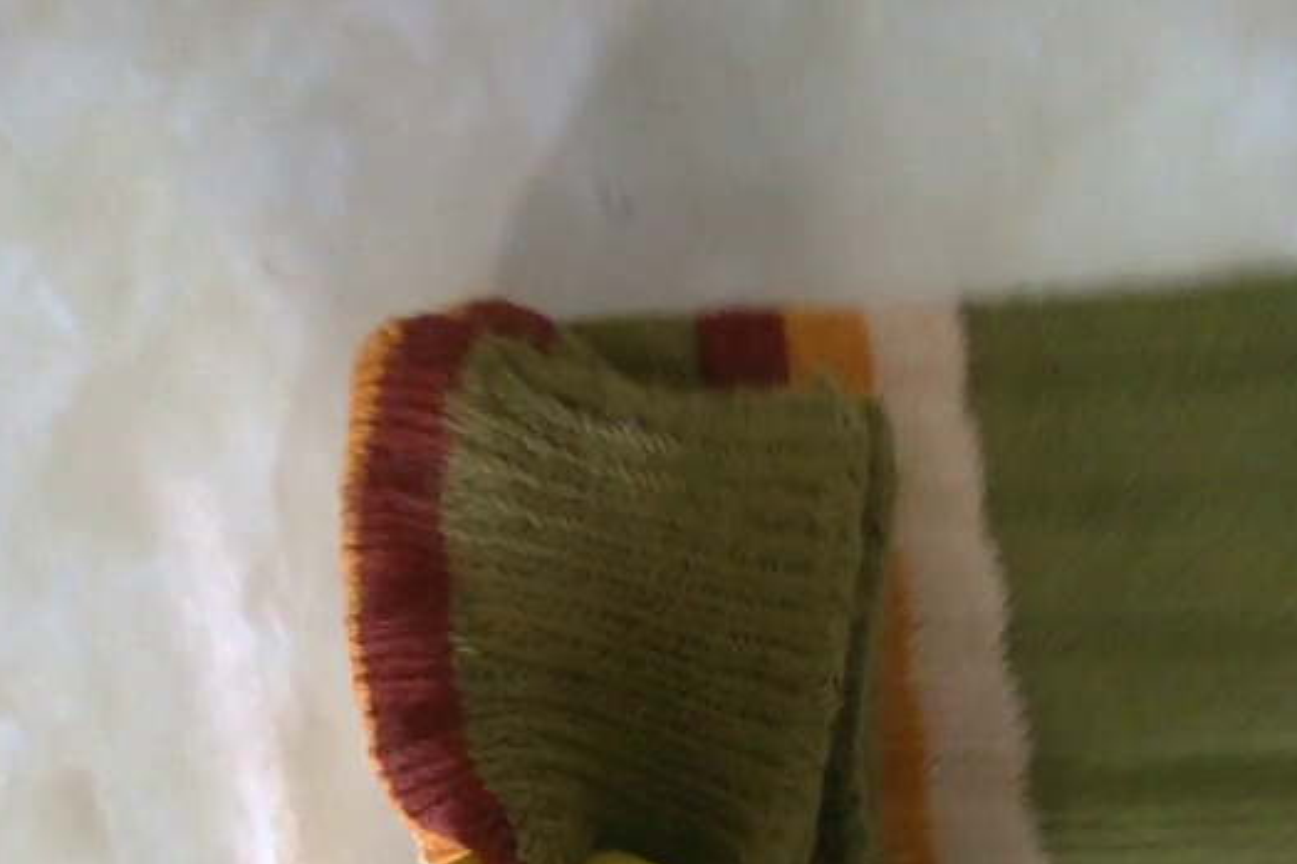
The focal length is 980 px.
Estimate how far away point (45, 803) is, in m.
0.119
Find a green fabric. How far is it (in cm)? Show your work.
Position in the image: (667, 550)
Edge pixels: (456, 664), (864, 678)
Span in the image = √((864 - 456)² + (678 - 664)²) = 408 px
Actual span ≈ 4.1 cm
Depth = focal length × actual span / span in the image = 980 × 4.1 / 408 = 9.8 cm
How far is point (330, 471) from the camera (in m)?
0.121
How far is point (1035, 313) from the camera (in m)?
0.111
